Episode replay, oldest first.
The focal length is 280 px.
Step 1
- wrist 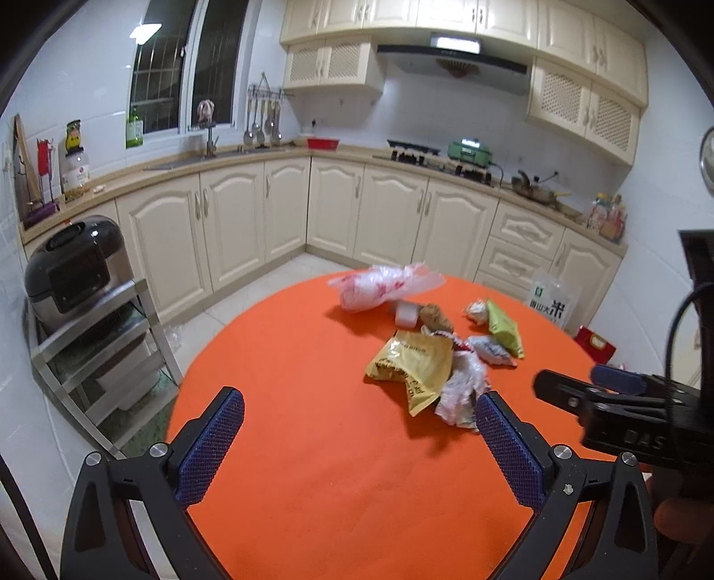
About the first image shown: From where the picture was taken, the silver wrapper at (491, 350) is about 1.1 feet away.
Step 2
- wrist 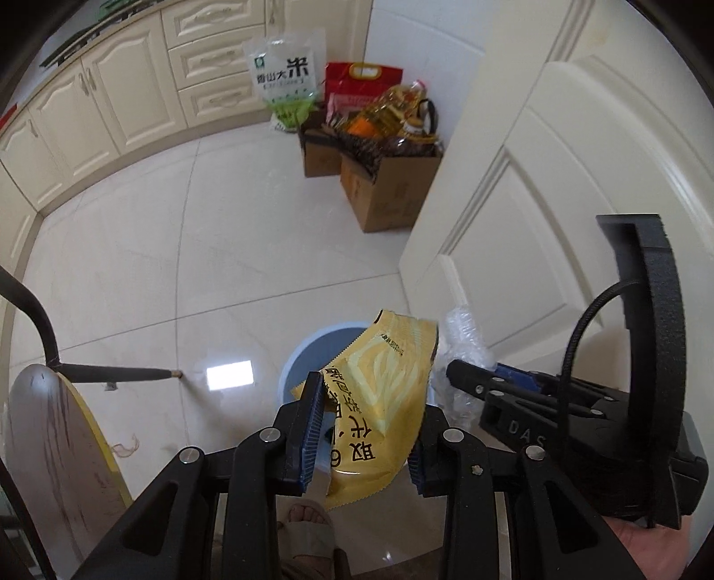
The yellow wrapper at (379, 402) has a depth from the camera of 0.3 feet.
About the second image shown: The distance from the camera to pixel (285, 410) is 0.3 feet.
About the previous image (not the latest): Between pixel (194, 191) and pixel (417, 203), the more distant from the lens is pixel (417, 203).
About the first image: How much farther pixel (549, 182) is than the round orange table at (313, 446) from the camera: 4.2 feet.
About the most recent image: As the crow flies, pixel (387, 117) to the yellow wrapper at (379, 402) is 2.4 feet.
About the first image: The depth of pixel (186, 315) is 4.2 feet.
